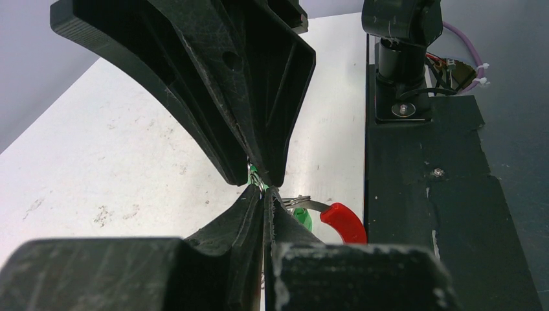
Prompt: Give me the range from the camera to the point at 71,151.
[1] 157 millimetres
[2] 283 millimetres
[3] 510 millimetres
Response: 3

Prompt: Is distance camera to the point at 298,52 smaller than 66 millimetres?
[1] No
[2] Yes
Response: 1

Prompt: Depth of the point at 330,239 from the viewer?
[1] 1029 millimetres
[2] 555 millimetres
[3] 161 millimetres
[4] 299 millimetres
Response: 4

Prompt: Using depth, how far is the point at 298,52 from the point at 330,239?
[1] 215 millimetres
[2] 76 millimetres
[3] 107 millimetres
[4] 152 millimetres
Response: 1

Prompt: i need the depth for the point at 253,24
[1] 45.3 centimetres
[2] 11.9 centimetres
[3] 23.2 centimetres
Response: 2

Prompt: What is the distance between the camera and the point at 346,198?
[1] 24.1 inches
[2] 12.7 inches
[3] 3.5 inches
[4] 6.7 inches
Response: 2

